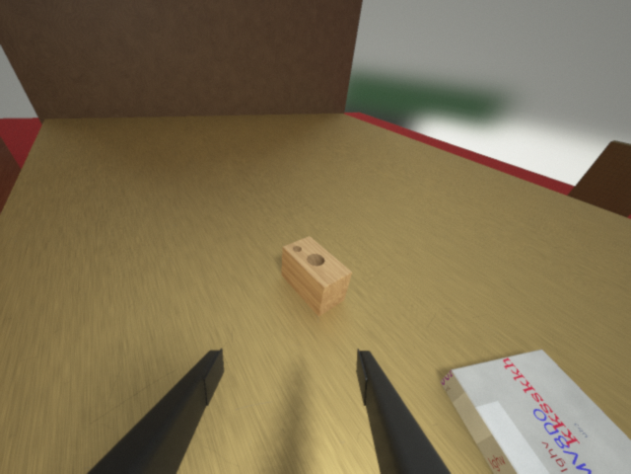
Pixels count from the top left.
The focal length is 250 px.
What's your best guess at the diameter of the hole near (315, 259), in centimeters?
Around 1.9 centimeters.
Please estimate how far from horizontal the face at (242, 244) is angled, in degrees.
Around 0°.
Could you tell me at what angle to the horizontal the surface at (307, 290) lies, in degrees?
Around 90°.
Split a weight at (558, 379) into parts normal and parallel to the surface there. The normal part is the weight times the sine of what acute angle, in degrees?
Around 90°.
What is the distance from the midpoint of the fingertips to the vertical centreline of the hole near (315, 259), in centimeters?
Around 13.5 centimeters.
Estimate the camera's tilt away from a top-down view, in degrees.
Around 53°.
